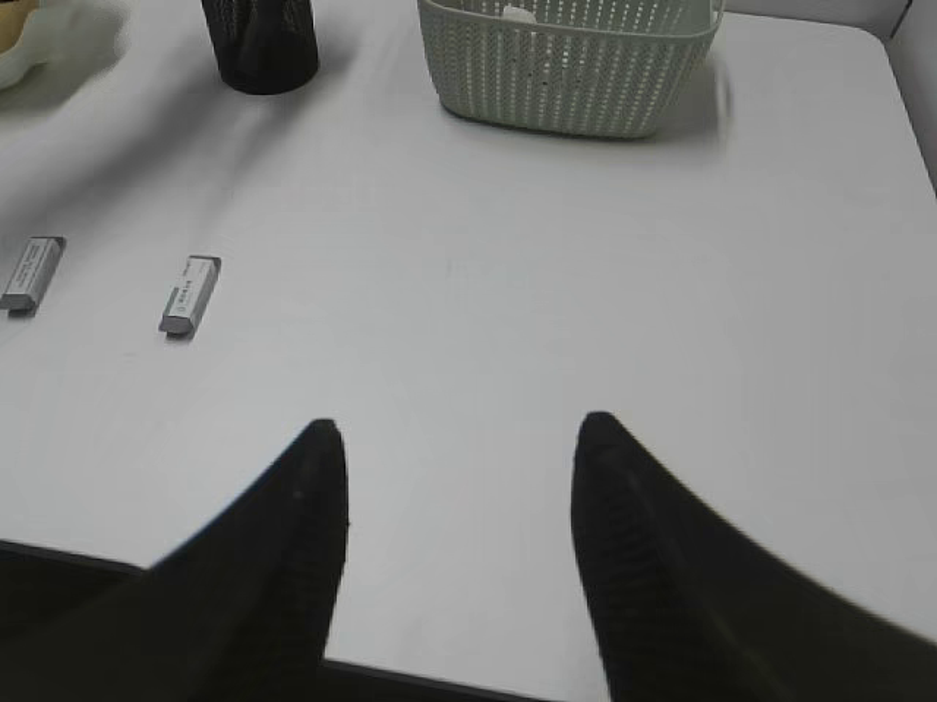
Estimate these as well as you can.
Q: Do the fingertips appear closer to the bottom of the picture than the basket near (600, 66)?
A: Yes
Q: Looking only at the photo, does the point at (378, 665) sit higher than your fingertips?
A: No
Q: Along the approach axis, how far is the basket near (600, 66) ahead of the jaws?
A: Around 15.2 in
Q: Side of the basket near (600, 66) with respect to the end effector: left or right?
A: Right
